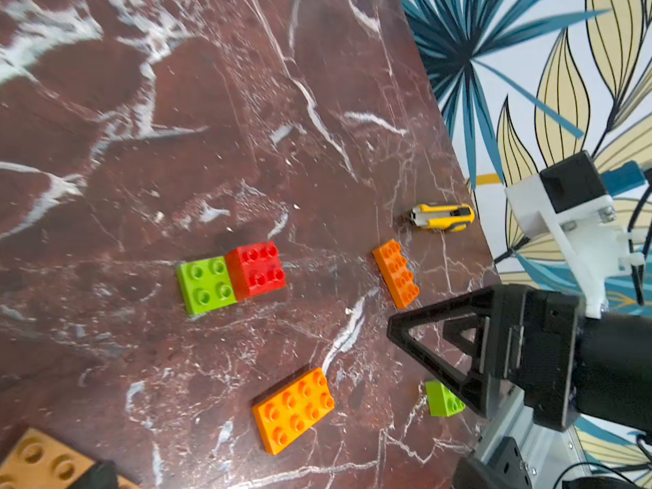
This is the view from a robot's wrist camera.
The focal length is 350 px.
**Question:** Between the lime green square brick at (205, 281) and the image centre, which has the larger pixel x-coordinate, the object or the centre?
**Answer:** the centre

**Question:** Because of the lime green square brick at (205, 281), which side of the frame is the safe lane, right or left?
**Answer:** right

